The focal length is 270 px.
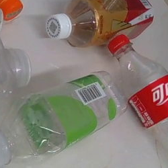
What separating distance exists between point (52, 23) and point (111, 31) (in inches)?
3.30

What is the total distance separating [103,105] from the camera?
10.26 inches

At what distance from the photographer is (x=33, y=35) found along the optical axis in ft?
1.126

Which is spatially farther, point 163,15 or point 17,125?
point 163,15

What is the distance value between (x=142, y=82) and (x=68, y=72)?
95 millimetres

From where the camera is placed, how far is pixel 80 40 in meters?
0.352

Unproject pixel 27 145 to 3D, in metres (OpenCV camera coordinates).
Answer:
(-0.046, 0.050, 0.211)

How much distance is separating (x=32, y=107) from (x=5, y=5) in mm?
139

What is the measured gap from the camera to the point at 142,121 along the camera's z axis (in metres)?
0.351

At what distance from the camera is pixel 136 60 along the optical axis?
1.192 feet

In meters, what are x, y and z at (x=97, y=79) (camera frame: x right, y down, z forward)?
(0.014, -0.004, 0.276)

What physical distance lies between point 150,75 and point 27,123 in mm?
188

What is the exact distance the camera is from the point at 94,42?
0.354 metres

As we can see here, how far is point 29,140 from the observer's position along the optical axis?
21.2 centimetres

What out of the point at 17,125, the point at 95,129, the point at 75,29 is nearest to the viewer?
the point at 17,125

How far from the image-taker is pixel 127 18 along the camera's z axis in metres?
0.375

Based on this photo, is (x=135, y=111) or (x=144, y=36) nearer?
(x=135, y=111)

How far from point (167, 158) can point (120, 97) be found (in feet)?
0.441

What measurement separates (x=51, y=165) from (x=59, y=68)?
0.420 feet

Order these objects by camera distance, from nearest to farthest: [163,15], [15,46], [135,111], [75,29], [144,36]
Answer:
[15,46]
[75,29]
[135,111]
[144,36]
[163,15]

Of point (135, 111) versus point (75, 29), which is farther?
point (135, 111)

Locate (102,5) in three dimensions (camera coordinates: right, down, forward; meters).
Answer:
(0.023, -0.100, 0.345)

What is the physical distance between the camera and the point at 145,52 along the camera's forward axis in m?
0.472
